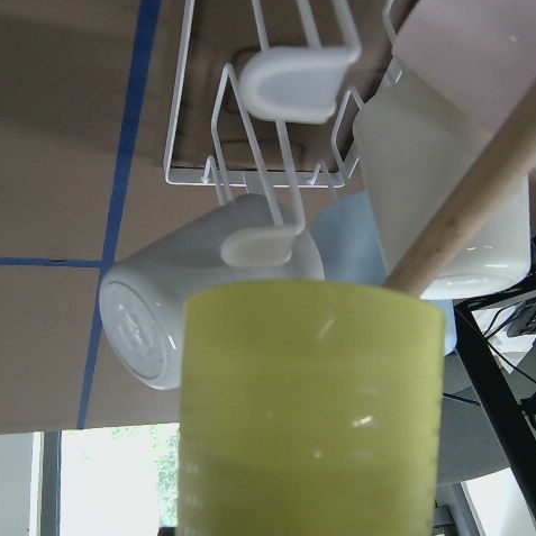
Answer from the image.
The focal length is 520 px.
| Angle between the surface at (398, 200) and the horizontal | 80° |
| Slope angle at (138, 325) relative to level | 56° |
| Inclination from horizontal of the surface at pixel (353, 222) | 88° |
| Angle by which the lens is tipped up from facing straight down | 57° |
